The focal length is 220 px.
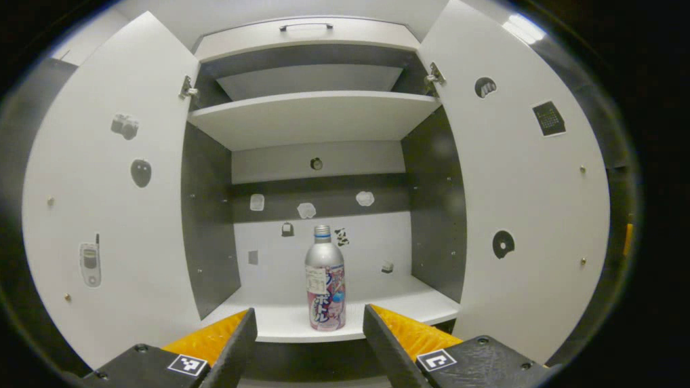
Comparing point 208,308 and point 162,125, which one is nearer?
point 162,125

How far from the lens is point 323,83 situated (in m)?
0.514

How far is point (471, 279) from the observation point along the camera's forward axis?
0.920ft

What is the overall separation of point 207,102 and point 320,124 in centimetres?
25.9

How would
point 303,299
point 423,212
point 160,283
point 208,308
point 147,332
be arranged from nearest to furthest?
point 147,332 → point 160,283 → point 208,308 → point 303,299 → point 423,212

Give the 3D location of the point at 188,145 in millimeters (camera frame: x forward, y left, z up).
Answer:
(304, 272, 108)

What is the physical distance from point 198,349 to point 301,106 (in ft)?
1.341

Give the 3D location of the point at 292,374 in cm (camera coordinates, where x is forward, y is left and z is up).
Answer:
(29.8, 9.2, -43.4)

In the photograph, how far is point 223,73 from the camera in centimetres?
37.4

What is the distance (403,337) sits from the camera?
0.094 meters

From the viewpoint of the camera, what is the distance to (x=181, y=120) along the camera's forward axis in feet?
0.868

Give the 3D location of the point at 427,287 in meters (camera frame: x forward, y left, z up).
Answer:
(0.440, -0.203, -0.240)

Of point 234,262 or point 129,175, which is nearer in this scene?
point 129,175

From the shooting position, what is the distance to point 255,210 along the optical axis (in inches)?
20.69

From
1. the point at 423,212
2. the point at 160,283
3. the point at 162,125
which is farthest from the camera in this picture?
the point at 423,212

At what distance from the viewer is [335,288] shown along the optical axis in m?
0.296

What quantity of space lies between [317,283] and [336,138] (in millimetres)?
416

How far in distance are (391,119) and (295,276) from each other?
0.496m

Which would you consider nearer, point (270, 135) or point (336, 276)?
point (336, 276)

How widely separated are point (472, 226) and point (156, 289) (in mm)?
463

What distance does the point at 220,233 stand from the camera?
42.4 centimetres

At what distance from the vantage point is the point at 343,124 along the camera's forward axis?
47.3 centimetres

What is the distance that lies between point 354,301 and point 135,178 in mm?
461
